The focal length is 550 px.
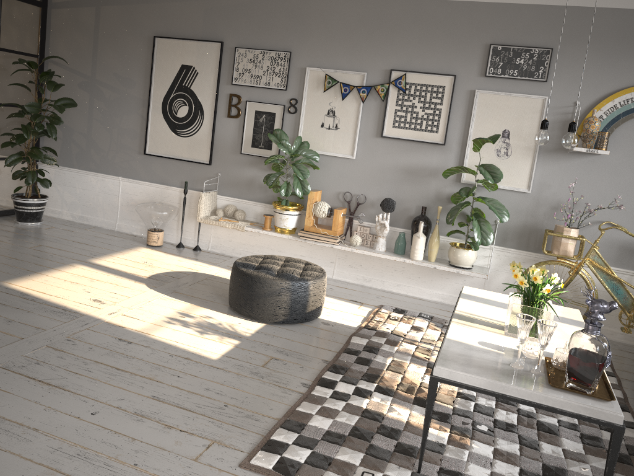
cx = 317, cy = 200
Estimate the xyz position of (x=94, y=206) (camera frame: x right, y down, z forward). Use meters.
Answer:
(-2.51, 0.06, 6.17)

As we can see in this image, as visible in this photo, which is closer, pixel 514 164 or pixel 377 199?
pixel 514 164

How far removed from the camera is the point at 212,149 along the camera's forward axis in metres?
5.59

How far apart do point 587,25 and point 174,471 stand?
4.29 m

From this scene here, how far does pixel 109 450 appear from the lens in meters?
2.26

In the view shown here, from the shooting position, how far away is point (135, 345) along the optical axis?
327 cm

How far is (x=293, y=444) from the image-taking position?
2428 millimetres

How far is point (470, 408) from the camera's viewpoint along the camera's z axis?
2.98 meters

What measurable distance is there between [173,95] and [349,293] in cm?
273

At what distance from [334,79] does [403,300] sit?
2.10 meters

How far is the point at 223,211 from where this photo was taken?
549 centimetres

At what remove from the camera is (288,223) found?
16.6ft

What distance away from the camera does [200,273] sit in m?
4.88

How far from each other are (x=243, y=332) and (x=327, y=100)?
2404mm

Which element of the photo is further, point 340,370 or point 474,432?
point 340,370

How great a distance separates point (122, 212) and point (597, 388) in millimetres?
5071

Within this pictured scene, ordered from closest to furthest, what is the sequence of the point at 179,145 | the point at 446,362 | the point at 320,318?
the point at 446,362 < the point at 320,318 < the point at 179,145

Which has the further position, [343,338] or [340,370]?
[343,338]

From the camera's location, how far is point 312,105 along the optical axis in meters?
5.18

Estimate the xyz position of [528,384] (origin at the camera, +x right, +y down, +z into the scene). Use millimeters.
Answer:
(852, 741, 2208)

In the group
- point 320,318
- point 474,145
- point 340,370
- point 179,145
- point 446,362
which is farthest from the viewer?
point 179,145

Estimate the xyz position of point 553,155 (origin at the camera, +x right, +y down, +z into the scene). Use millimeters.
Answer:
(1957, -370, 4539)

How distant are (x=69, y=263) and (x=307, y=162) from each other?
224 centimetres
